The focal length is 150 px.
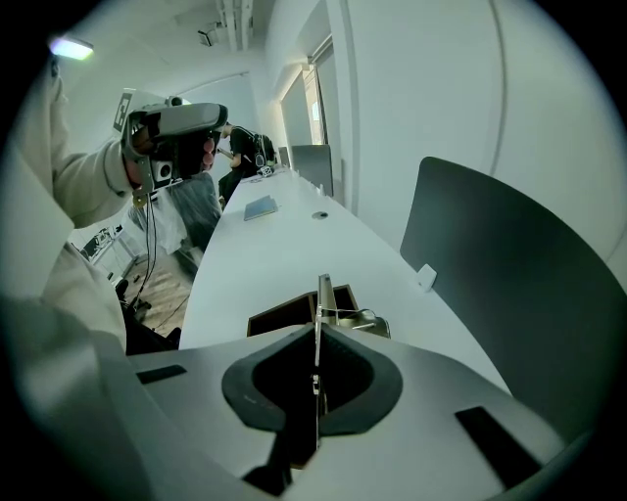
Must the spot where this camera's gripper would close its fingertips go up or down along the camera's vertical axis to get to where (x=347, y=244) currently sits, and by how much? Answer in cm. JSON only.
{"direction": "up", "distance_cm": 6.9}

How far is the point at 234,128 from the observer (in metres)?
1.27

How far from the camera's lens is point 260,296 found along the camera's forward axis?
1.073 feet

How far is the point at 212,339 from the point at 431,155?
65.9 cm

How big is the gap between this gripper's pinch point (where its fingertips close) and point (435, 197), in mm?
277

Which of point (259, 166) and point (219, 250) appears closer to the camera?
point (219, 250)

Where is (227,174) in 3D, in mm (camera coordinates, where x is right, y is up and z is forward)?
(-1126, 968, 1632)

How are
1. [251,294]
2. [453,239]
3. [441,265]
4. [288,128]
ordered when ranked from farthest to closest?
[288,128] → [251,294] → [441,265] → [453,239]

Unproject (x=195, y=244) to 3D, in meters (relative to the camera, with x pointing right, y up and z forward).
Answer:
(-0.658, 0.029, 0.686)

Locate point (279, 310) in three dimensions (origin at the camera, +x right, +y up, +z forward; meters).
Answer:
(-0.052, -0.090, 0.205)

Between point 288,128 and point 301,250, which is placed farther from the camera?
point 288,128

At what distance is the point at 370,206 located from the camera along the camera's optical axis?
0.61 m

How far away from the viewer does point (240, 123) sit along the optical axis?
1786 mm

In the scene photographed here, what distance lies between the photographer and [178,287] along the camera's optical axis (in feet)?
3.75

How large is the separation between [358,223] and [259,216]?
0.44 m

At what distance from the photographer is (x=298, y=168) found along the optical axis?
1.12 m

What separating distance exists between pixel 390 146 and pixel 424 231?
31.8 cm

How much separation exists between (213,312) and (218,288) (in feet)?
0.24

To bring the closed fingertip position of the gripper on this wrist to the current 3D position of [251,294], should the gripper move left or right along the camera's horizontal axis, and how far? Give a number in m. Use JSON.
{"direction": "left", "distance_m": 0.146}

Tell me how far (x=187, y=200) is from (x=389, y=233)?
0.92 m

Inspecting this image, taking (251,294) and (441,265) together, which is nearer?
(441,265)

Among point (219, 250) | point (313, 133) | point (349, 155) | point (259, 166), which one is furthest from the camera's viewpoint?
point (259, 166)

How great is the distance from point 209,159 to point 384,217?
0.57 meters

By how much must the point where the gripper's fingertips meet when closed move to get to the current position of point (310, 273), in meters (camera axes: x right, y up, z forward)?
(-0.005, -0.007, 0.258)

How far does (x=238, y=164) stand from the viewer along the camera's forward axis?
1.47 meters

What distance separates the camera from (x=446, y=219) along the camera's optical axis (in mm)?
199

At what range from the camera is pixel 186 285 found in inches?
30.04
